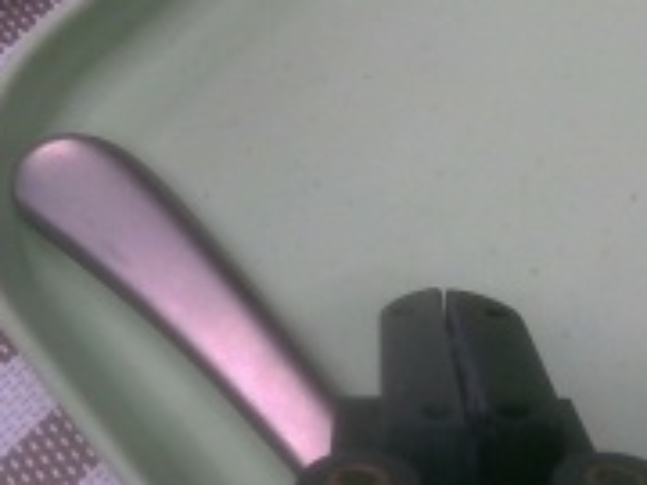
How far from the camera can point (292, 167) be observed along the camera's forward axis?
126 mm

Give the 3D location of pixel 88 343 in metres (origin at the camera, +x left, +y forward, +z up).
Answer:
(0.036, 0.120, -0.015)

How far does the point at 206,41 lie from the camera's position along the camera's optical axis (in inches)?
5.27

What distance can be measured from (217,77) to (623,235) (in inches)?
2.74

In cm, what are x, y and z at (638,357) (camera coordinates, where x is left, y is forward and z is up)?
(-4.6, 11.1, -1.7)

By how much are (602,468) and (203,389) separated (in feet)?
0.216

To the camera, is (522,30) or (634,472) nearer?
(634,472)

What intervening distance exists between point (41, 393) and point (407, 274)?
0.060 m

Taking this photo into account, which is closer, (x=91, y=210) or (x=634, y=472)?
(x=634, y=472)

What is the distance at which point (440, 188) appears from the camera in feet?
0.401

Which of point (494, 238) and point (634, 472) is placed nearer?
point (634, 472)

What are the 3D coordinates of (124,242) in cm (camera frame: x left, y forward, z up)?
(3.1, 12.3, 0.0)

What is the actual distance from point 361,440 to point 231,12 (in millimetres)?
83

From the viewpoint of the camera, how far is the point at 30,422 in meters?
0.122

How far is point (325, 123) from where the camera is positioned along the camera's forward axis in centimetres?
12.7

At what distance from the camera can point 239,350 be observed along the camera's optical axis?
0.384 feet

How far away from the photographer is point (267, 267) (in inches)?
4.82

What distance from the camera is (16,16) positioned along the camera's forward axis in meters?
0.145

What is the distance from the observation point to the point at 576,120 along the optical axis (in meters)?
0.122
